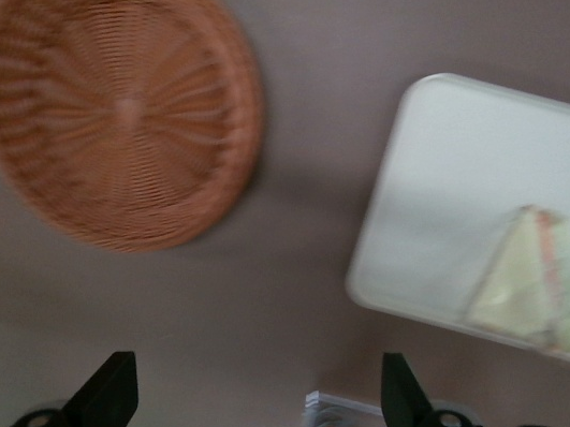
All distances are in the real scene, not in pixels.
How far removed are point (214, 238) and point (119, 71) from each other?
209 mm

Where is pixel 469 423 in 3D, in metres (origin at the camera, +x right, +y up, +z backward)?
(0.047, -0.053, -0.102)

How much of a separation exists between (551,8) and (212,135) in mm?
355

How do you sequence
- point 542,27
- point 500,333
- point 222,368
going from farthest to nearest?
point 222,368, point 500,333, point 542,27

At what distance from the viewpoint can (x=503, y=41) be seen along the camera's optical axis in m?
0.405

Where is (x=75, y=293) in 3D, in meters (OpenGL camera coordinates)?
(-0.271, -0.104, -0.540)

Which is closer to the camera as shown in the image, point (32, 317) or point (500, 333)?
point (500, 333)

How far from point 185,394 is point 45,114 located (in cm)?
39.3

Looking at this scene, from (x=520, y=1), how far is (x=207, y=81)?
314 mm

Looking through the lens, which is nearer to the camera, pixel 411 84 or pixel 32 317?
pixel 411 84

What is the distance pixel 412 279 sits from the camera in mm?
479

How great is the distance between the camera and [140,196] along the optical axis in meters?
0.481

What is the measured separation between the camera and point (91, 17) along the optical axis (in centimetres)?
43.6

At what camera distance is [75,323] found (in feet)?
1.816

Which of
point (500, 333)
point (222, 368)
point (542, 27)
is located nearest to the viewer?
point (542, 27)

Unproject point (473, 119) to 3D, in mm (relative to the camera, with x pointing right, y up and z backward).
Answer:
(194, 96, -424)

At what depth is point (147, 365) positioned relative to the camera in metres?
0.558

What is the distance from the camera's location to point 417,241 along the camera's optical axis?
467 millimetres

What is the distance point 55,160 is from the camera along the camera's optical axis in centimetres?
47.9

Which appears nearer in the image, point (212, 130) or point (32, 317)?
point (212, 130)

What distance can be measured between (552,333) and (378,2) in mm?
418

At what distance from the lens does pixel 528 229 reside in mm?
448

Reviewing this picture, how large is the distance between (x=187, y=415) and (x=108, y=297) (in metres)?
0.200
